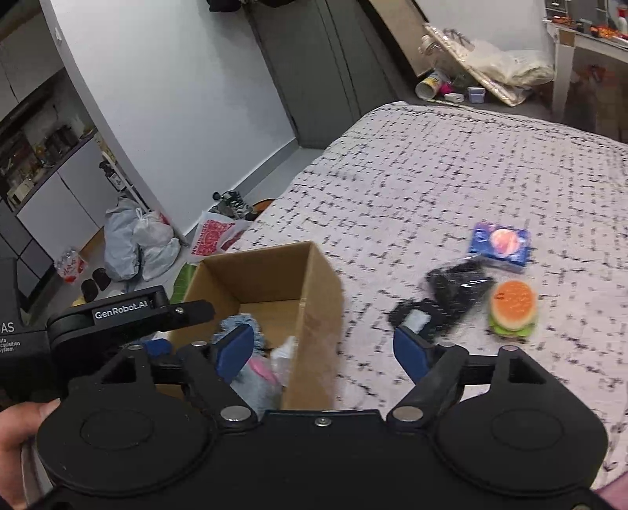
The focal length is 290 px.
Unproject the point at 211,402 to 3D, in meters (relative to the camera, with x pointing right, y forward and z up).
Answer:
(-0.026, 0.059, -0.034)

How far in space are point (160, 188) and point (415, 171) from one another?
45.66 inches

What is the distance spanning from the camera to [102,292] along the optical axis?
4.558ft

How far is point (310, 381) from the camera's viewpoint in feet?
0.72

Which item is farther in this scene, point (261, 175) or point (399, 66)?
point (261, 175)

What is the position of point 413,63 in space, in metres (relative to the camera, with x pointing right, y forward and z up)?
(0.269, 0.699, 0.576)

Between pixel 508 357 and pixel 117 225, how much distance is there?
1605mm

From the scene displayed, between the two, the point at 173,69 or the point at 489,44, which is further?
the point at 173,69

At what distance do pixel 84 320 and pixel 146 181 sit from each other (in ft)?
4.07

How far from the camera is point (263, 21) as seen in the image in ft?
3.73

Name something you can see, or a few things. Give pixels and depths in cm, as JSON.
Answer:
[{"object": "blue packet", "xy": [501, 243], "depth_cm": 28.8}, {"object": "burger toy", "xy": [512, 308], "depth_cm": 22.9}, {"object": "black packet", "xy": [447, 294], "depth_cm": 27.9}]

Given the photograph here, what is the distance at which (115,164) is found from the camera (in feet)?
3.83

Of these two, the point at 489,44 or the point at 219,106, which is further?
the point at 219,106

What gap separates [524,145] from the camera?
1.383 feet

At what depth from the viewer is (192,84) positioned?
110.7 centimetres

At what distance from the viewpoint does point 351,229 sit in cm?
42.6

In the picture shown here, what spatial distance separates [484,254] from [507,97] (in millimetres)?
604

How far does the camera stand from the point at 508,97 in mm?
578
